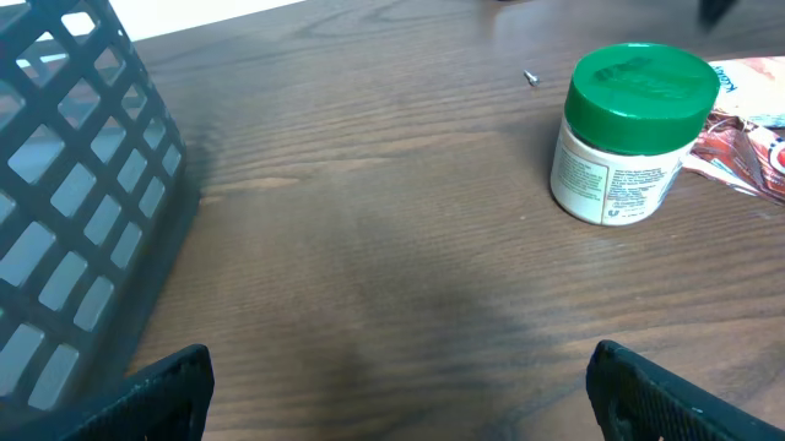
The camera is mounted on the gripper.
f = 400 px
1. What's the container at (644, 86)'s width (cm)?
It's about 6.4 cm across.
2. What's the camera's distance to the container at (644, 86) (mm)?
That's 193 mm.
